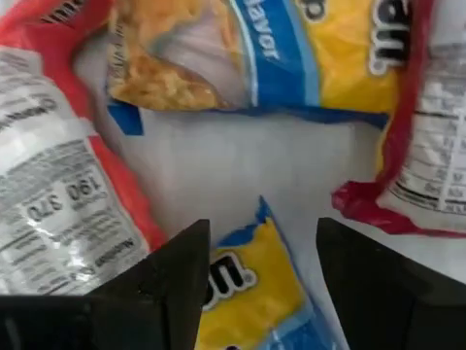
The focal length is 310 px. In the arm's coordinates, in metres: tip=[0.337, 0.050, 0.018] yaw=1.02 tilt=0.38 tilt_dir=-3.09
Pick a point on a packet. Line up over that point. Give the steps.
Packet: at (260, 315)
Where the gripper would land: (262, 230)
Error right in the picture ≈ 0.001 m
Error up in the picture ≈ -0.027 m
Picture right, in the arm's axes = (cos(yaw), sin(yaw)) = (cos(1.02), sin(1.02)) = (0.523, 0.852)
Picture up, in the arm's axes = (-sin(yaw), cos(yaw)) = (-0.852, 0.523)
Move = error right × picture right + error up × picture up = 0.001 × (0.523, 0.852) + (-0.027) × (-0.852, 0.523) = (0.024, -0.013) m
Goal = tip + move = (0.337, 0.050) + (0.024, -0.013) = (0.361, 0.037) m
Length of the move = √(0.024² + (-0.013)²) = 0.027 m
Already lined up (within 0.02 m)? 0.027 ≥ 0.02, so no
